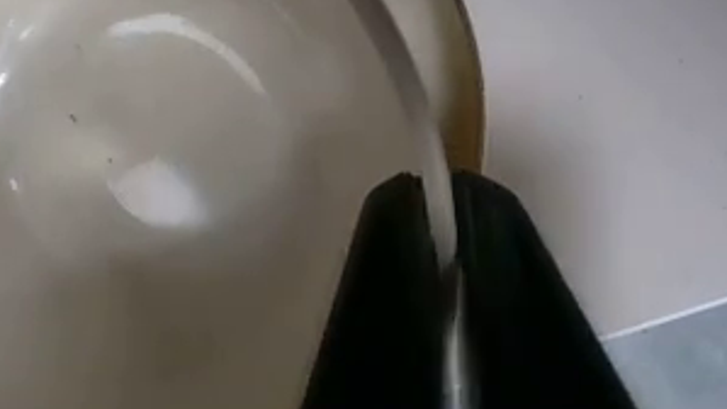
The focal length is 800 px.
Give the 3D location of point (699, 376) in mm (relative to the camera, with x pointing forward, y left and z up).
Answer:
(504, -216, -111)

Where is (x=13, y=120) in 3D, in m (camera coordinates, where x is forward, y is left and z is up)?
(0.204, 0.089, 0.021)

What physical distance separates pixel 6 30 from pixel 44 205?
45mm

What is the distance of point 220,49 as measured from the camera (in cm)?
18.9

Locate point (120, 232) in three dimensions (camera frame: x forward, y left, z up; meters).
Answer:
(0.208, 0.063, -0.007)

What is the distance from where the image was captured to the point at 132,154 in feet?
0.665

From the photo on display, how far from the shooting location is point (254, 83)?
0.189m

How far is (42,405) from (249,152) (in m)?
0.083

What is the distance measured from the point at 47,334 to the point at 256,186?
0.069 meters

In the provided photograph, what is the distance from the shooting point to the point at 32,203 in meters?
0.209

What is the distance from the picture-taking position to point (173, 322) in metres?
0.205

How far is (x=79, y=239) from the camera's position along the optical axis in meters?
0.210

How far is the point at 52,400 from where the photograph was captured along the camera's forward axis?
0.202m

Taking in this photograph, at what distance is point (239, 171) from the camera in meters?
0.196

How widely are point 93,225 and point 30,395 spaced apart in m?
0.046

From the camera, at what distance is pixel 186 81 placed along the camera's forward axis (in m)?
0.194

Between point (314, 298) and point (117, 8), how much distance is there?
0.083m

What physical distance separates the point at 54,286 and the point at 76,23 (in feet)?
0.224
